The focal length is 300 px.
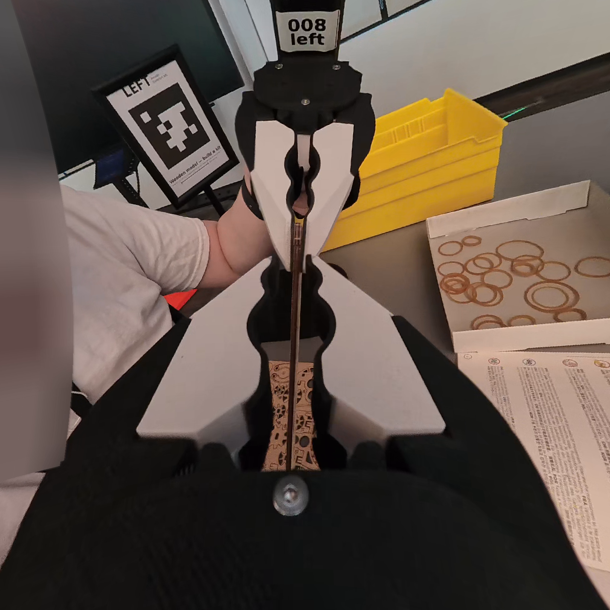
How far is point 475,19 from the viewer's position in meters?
1.95

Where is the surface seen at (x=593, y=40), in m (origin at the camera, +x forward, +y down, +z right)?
(1.941, -1.750, 1.885)

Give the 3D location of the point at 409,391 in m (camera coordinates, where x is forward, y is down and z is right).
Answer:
(0.075, 0.020, 0.024)

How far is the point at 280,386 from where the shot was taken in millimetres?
347

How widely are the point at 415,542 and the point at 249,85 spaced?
2839mm

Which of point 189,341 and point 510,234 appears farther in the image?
point 510,234

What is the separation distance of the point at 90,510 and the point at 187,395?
0.99 inches

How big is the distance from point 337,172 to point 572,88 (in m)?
2.84

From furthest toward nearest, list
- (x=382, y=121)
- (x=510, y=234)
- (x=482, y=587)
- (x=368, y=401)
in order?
1. (x=382, y=121)
2. (x=510, y=234)
3. (x=368, y=401)
4. (x=482, y=587)

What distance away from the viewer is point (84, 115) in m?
1.27

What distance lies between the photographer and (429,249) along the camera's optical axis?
40.3 centimetres

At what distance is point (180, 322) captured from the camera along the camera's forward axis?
0.306 ft

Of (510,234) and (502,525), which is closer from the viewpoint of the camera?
(502,525)

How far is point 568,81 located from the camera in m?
2.03

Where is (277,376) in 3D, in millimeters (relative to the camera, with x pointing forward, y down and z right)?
(356, 80, -34)

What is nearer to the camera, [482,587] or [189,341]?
[482,587]

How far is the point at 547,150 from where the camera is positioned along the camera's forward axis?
0.45 m

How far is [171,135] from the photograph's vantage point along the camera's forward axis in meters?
0.74

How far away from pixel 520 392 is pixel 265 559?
26.3 cm

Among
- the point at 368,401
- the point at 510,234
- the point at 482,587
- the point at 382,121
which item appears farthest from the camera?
the point at 382,121

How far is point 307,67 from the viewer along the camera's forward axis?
7.82 inches

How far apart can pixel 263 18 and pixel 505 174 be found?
259.0 centimetres

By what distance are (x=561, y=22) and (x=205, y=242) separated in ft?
9.56
